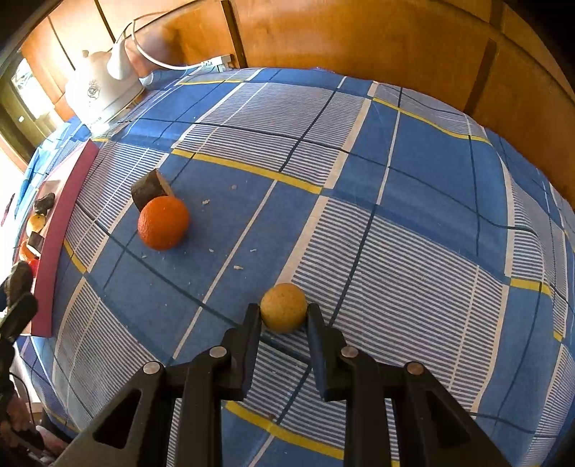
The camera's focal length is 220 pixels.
the small pale-yellow round fruit range from camera = 10.9 cm
the orange round citrus at (164, 223) camera depth = 12.8 cm
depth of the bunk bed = not in this picture
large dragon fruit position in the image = not visible
